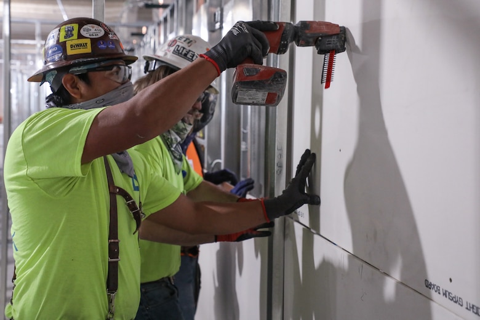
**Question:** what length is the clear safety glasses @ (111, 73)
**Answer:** It measures roughly 0.17 meters.

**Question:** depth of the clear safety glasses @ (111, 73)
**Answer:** The camera is 2.02 meters from the clear safety glasses @ (111, 73).

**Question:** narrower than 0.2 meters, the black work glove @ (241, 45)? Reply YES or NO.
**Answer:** YES

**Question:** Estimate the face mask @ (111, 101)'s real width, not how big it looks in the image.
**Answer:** Looks like 0.24 meters.

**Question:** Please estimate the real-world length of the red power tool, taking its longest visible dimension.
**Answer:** Roughly 0.34 meters.

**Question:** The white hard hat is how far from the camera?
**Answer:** About 2.60 meters.

